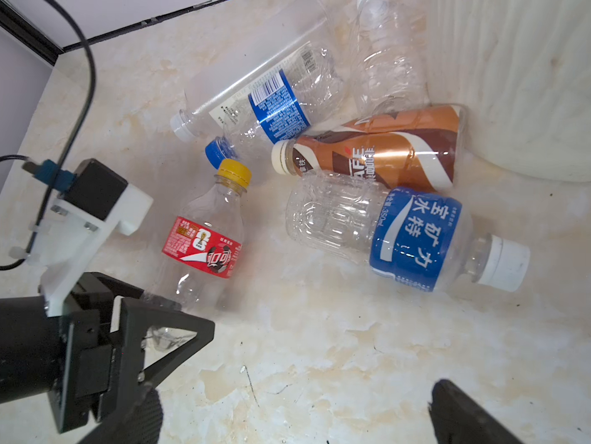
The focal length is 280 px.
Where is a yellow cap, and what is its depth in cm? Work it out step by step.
Position in the image: (233, 169)
Endpoints: (220, 164), (250, 179)
Size in pixels = √((250 - 220)² + (179 - 164)²) = 34 px
True size ≈ 3.1 cm
Distance from the camera = focal length × true size / size in pixels = 280 × 3.1 / 34 = 25.5 cm
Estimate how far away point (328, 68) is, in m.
0.27
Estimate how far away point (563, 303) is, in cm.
19.1
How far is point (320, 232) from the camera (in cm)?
21.4
